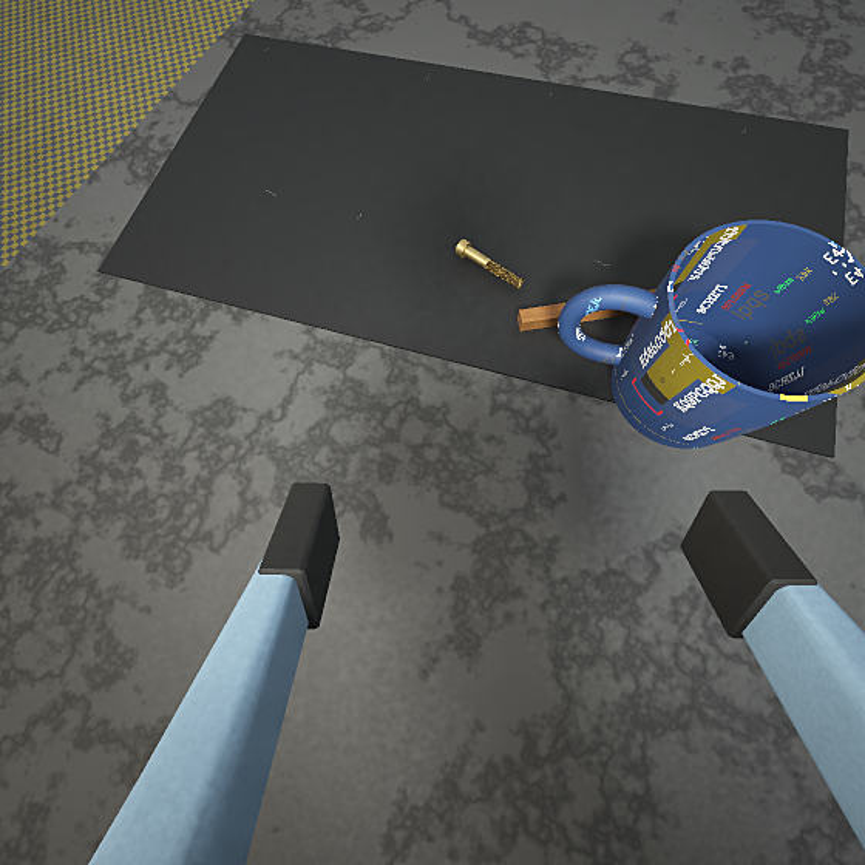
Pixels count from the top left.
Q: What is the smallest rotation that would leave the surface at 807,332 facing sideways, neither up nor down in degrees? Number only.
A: 2
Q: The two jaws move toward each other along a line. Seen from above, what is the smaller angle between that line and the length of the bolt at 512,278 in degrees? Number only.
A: 38
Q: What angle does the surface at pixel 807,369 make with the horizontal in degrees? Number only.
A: 88
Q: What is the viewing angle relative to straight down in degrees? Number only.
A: 18
